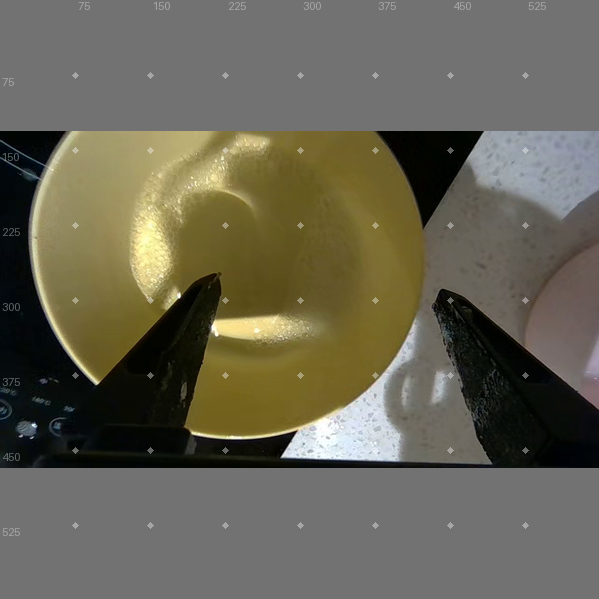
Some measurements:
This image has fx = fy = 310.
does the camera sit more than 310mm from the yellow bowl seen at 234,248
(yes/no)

No

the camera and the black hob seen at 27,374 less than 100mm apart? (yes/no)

No

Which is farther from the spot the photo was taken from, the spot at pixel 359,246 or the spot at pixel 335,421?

The spot at pixel 335,421

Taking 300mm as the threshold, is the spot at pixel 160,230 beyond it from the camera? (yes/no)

No

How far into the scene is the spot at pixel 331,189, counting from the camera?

145mm

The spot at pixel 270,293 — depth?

161mm

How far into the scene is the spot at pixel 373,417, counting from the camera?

207mm

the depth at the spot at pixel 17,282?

133mm

